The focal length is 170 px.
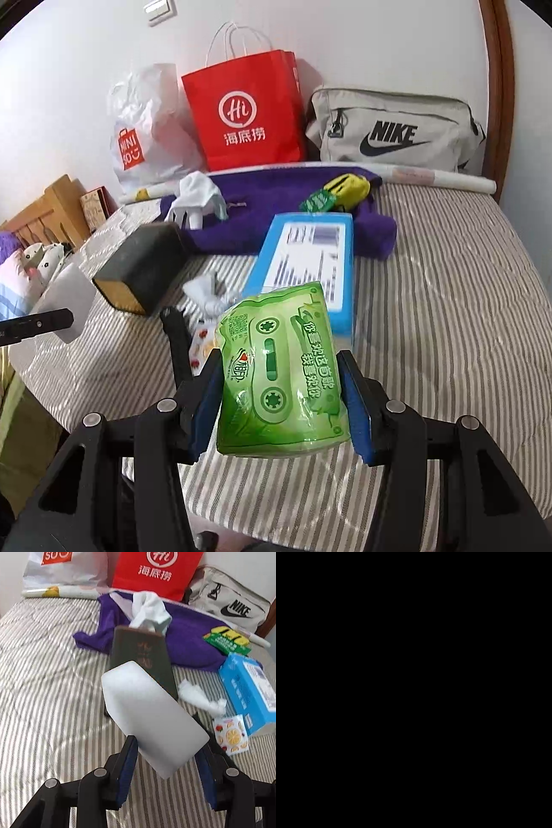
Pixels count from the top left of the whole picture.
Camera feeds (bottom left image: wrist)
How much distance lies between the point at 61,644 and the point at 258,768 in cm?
40.8

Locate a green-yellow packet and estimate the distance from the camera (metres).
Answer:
(226, 640), 0.361 metres

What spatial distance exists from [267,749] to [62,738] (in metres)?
0.343

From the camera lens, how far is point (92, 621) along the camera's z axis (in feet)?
1.111

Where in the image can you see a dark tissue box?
(140, 660)

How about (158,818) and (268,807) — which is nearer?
(268,807)

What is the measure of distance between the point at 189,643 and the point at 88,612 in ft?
0.802

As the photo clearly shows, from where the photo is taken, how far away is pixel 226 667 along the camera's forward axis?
0.980 feet

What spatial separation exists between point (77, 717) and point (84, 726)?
0.016m

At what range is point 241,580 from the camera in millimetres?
498

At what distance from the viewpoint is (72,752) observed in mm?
176

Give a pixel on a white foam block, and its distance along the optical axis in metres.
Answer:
[152, 715], 0.101 metres

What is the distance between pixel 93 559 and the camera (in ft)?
1.087

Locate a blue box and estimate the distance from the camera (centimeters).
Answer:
(251, 690), 23.4 centimeters

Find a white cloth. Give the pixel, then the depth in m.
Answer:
(149, 610), 0.292 m

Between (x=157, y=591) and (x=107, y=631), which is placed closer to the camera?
(x=107, y=631)

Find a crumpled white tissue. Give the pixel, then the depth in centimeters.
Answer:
(201, 696), 25.5 centimeters

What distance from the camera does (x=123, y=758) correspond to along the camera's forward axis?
86mm

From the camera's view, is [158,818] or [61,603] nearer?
[158,818]

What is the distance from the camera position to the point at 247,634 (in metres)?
0.493

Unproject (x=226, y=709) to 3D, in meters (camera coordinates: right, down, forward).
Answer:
(0.156, 0.034, 0.271)

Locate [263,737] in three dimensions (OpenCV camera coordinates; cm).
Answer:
(23.5, 9.1, 24.9)

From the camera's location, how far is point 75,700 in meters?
0.218
